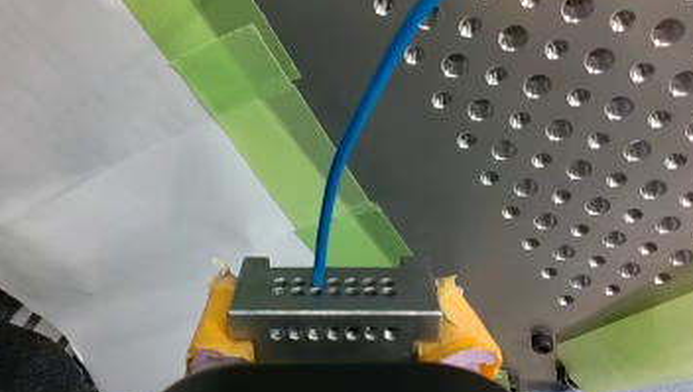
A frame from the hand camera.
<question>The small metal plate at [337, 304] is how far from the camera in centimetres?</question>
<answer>Estimated at 11.2 cm.</answer>
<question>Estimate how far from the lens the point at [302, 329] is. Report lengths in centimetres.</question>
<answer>That's 11.2 cm.</answer>
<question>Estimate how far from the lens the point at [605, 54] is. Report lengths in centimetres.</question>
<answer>Approximately 19.6 cm.</answer>
